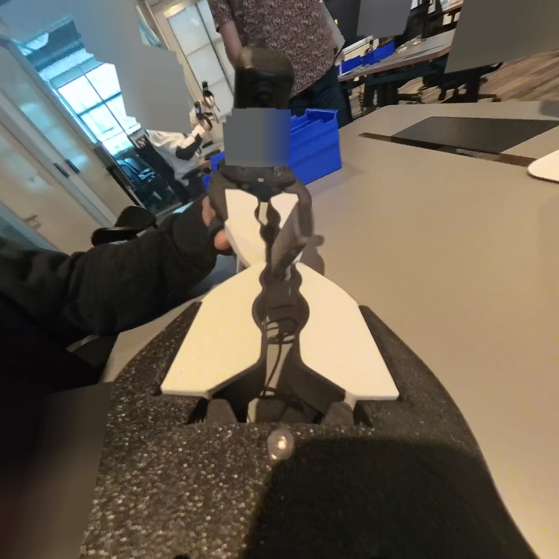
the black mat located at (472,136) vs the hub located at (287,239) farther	The black mat
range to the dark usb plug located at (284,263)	137 mm
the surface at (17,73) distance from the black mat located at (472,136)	4539 mm
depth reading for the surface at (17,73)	2670 mm
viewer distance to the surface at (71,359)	301 mm
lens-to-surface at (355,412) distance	62 mm
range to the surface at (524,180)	266 mm
